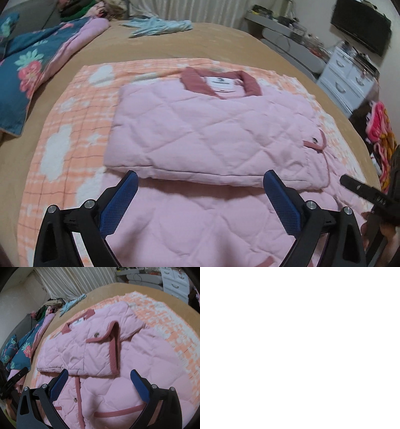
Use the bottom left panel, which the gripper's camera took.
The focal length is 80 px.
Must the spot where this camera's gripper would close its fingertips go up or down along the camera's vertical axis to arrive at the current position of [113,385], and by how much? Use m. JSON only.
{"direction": "down", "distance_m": 0.044}

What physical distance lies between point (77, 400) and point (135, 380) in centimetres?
15.3

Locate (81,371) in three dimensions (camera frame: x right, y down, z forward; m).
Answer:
(-0.045, 0.057, 0.183)

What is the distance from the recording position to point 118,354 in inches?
6.65

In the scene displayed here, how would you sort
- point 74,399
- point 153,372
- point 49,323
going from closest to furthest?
point 153,372 < point 74,399 < point 49,323

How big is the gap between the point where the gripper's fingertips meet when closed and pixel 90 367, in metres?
0.050

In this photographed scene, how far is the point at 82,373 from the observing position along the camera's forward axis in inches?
7.20

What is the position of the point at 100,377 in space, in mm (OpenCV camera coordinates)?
(2, 69, 177)

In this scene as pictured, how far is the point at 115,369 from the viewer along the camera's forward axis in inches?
5.85

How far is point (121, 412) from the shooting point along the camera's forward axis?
0.104 metres

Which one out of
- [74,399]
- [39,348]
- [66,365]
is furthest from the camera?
[39,348]

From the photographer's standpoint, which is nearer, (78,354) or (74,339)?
(78,354)

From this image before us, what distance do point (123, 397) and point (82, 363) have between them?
4.89 inches

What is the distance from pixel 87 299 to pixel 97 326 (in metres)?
0.814

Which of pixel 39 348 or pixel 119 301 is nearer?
pixel 119 301

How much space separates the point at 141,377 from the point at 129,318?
0.198 m

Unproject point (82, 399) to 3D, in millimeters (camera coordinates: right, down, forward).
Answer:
(-43, 126, 155)

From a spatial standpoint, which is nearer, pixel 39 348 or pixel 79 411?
pixel 79 411

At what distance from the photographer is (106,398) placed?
0.139 m

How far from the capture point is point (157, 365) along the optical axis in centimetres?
12.5

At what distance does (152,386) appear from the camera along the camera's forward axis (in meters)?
0.059

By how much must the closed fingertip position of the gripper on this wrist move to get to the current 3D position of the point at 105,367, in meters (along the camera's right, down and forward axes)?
(0.011, 0.002, 0.028)

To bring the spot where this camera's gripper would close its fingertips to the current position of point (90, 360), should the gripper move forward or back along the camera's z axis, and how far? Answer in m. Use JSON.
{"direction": "forward", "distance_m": 0.047}

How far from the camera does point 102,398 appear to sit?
0.465ft

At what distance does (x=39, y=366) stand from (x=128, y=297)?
645mm

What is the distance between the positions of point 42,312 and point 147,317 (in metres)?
2.183

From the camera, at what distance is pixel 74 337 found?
9.80 inches
